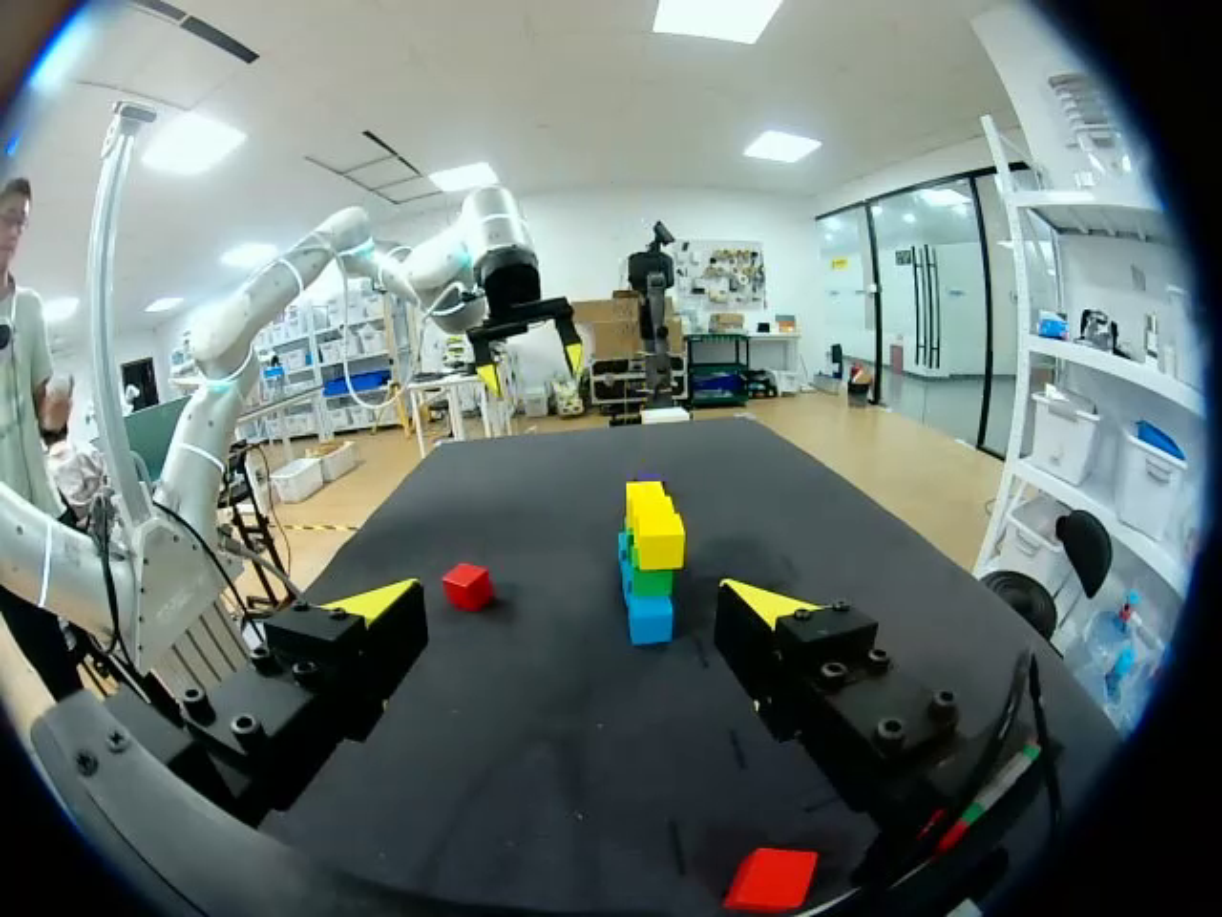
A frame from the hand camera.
direction to move the blue cube @ (652, 616) to reach the red cube @ (468, 583), left or right: left
The red cube @ (468, 583) lies, in relation to the yellow cube @ (659, 539), on the left side of it in the image.
